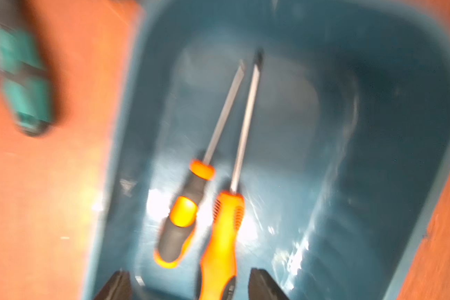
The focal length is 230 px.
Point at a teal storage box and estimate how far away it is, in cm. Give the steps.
Pixel: (403, 150)
Opposite edges: (111, 149), (422, 238)
Apparent size = sqrt((422 - 111)^2 + (238 - 149)^2) = 323 px
Physical size ≈ 16.5 cm
Distance from the camera = focal length * physical size / apparent size = 230 * 16.5 / 323 = 11.7 cm
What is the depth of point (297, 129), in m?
0.18
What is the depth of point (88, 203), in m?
0.20
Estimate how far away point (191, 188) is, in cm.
17.1
